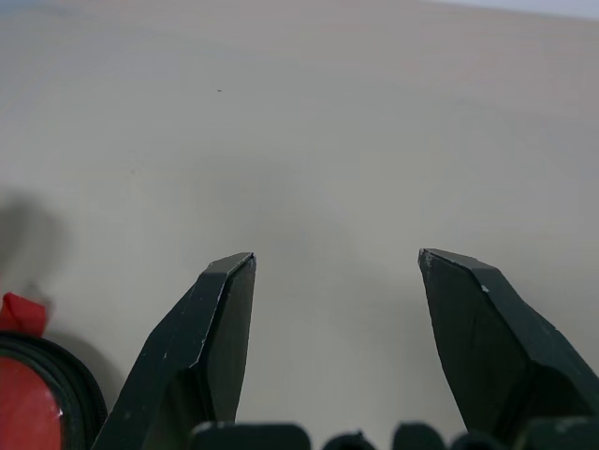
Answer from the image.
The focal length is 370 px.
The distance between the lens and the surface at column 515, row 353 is 0.06m.
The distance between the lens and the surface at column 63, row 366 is 0.17m.
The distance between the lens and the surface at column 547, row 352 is 0.06m.
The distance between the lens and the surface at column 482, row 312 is 0.07m.
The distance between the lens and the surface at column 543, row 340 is 0.06m.
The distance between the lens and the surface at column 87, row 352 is 0.18m.
